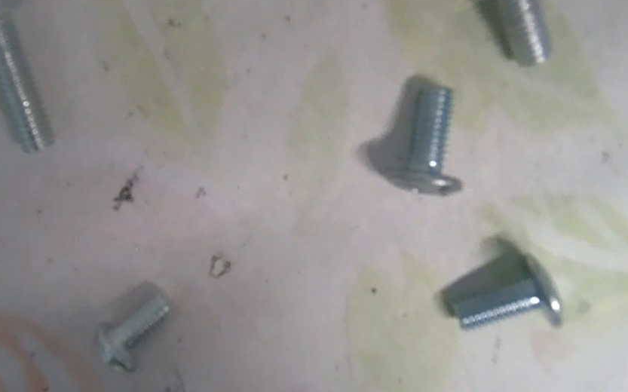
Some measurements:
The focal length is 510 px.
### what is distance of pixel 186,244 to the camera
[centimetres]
The camera is 8.5 cm from pixel 186,244.

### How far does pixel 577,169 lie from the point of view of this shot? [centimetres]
It's 9.4 cm away.

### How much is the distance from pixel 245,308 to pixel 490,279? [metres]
About 0.044 m, straight-line.

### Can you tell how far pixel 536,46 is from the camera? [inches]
Depth: 3.3 in.

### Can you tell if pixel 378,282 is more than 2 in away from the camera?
yes

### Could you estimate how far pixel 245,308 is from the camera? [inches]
I'd say 3.5 in.

